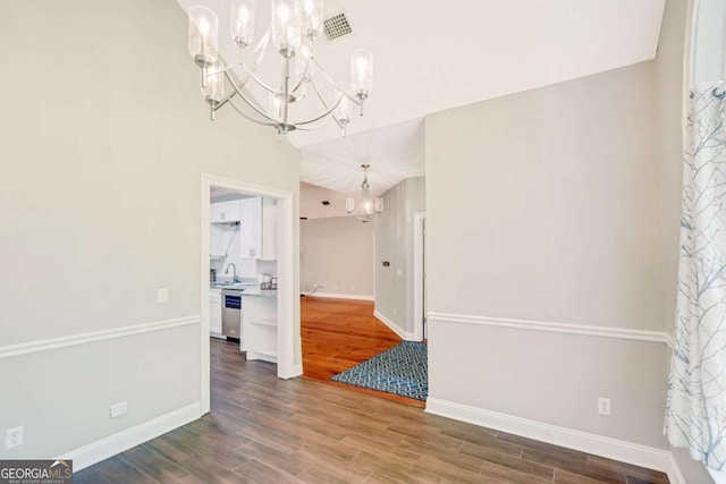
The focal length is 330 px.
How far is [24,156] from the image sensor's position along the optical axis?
2.06 m

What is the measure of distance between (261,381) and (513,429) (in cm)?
263

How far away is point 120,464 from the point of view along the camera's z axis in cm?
231

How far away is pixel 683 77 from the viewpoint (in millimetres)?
1703

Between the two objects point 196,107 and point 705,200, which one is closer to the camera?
point 705,200

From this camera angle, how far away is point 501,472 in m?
2.19

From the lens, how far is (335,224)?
1051 cm

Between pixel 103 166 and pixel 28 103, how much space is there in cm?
51

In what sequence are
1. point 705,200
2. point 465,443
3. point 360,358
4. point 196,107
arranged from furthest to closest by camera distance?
point 360,358
point 196,107
point 465,443
point 705,200

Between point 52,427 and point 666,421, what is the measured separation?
3568mm

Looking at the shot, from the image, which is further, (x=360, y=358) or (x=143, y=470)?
(x=360, y=358)

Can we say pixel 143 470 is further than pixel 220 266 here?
No

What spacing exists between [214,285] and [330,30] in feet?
15.5

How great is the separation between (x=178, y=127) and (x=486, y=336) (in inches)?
126

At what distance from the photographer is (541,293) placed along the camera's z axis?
260cm

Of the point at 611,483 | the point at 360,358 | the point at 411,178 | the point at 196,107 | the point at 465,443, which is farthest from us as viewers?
the point at 411,178

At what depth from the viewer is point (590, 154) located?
2.43m

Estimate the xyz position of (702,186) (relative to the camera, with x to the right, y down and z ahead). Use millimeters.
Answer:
(1382, -226, 1343)

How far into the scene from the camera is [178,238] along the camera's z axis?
2.87m

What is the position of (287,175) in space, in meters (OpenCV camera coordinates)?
(-0.89, -0.79, 3.88)

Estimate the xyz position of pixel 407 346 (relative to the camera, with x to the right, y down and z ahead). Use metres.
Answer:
(0.71, 1.65, 5.20)

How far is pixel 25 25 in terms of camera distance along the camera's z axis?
2088 millimetres

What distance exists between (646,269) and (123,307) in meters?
3.78
